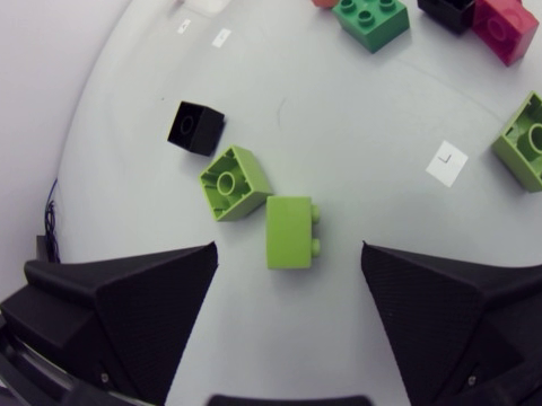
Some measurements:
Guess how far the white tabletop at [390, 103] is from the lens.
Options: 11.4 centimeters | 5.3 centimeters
11.4 centimeters
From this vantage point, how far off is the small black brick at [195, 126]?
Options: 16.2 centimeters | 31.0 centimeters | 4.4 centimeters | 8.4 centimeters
16.2 centimeters
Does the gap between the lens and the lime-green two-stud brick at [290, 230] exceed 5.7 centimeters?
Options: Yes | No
Yes
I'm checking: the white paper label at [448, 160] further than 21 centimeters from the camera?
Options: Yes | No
No
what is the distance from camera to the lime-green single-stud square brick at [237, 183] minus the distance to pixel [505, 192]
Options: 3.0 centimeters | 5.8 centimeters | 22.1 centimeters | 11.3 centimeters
5.8 centimeters
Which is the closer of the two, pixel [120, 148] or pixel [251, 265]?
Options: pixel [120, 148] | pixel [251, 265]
pixel [251, 265]
